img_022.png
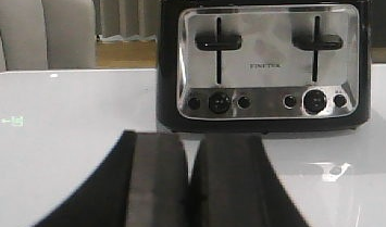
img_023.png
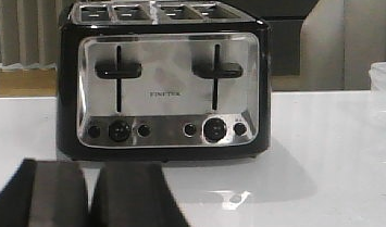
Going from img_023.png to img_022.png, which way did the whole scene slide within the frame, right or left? right
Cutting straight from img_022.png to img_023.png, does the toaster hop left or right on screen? left
